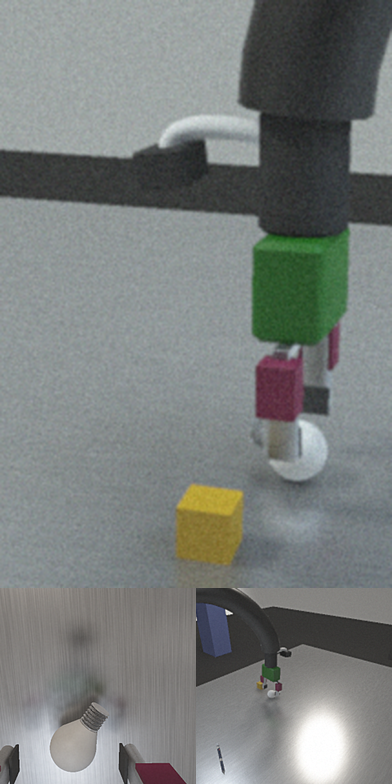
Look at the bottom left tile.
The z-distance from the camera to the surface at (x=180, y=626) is 7.0 in.
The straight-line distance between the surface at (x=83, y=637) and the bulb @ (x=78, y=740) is 3.2 in.
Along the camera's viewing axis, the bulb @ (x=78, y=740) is 6.2 in out.
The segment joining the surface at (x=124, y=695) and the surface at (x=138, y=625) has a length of 2.4 in.
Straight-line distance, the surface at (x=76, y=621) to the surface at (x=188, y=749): 5.9 in.
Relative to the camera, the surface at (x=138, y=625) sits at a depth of 6.9 in.
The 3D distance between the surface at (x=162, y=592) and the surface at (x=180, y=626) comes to 1.2 in.
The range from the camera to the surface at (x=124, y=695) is 7.3 in.
